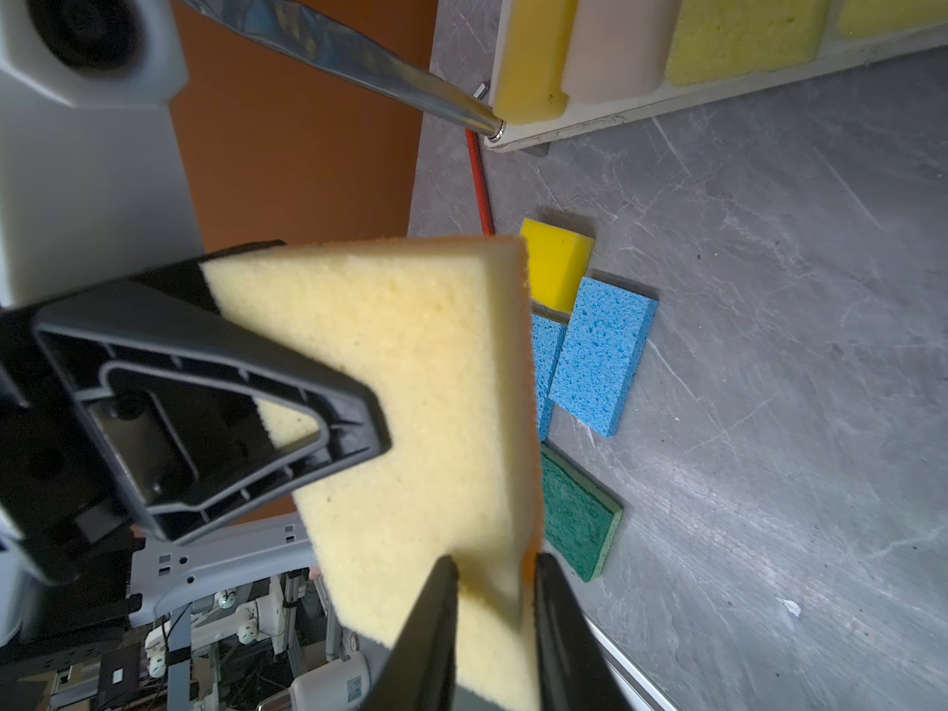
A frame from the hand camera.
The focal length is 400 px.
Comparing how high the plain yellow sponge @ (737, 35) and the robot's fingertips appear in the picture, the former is higher.
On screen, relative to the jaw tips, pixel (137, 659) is lower.
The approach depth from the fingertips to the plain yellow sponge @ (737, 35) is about 205 millimeters.
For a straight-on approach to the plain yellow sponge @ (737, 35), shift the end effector 136 millimeters to the right and 130 millimeters up.
